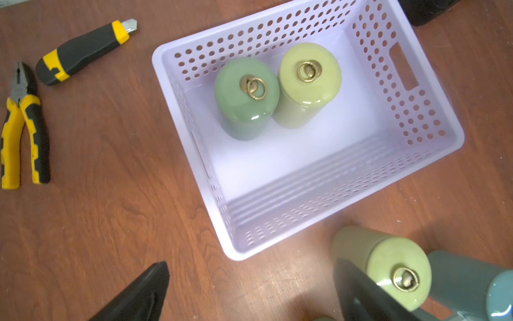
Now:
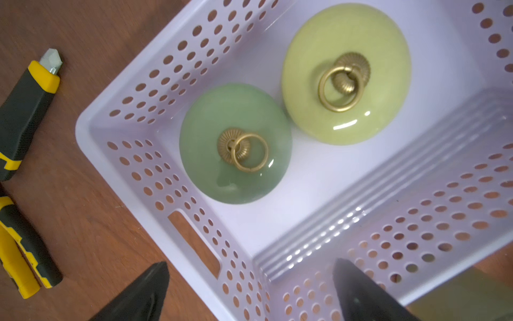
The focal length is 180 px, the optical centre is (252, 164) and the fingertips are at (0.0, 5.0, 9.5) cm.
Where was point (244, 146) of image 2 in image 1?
[254, 84]
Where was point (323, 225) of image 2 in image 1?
[281, 191]
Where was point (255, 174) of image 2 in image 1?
[256, 103]
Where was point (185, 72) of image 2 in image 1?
[223, 55]
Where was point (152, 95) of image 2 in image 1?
[200, 58]
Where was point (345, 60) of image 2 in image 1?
[311, 61]
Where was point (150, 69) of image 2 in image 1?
[210, 40]
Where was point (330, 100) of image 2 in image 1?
[302, 76]
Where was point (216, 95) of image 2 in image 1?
[245, 59]
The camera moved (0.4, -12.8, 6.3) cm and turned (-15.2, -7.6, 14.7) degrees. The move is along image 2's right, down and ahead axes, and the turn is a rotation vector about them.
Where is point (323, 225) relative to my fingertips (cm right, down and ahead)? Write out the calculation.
In image 1: (281, 191)
Lens distortion: small
Corrected for the turn = (281, 191) rotated by (15.2, 7.6, -14.7) degrees = (306, 132)
Disparity in y = 132 − 225 = -93 px
Pixels from centre = 132 − 164 = -32 px
Depth = (focal length × move down − pixels from centre × move ahead) ÷ disparity = (180 × (-12.8) − (-32) × 6.3) ÷ (-93) = (-2304 − (-201.6)) ÷ (-93) = -2102.4 ÷ (-93) = 22.6 cm
Right of the camera ≈ 8.9 cm
Down from the camera ≈ 7.2 cm
From the fingertips = (right, down, depth) − fingertips = (8.9, 7.2, 22.6) − (0.0, 5.0, 9.5) = (8.9, 2.2, 13.1) cm
If I closed now, would that point be between the fingertips? no
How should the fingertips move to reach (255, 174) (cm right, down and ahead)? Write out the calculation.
In image 1: (256, 103)
Lens distortion: small
Corrected for the turn = (256, 103) rotated by (15.2, 7.6, -14.7) degrees = (257, 41)
Disparity in y = 41 − 174 = -133 px
Pixels from centre = 41 − 164 = -123 px
Depth = (focal length × move down − pixels from centre × move ahead) ÷ disparity = (180 × (-12.8) − (-123) × 6.3) ÷ (-133) = (-2304 − (-774.9)) ÷ (-133) = -1529.1 ÷ (-133) = 11.5 cm
Right of the camera = (x − centre x) × depth ÷ focal length = (255 − 252) × 11.5 ÷ 180 = 0.2 cm
Down from the camera = (y − centre y) × depth ÷ focal length = (174 − 164) × 11.5 ÷ 180 = 0.6 cm
From the fingertips = (right, down, depth) − fingertips = (0.2, 0.6, 11.5) − (0.0, 5.0, 9.5) = (0.2, -4.4, 2.0) cm
If I closed now, would that point be between the fingertips? no
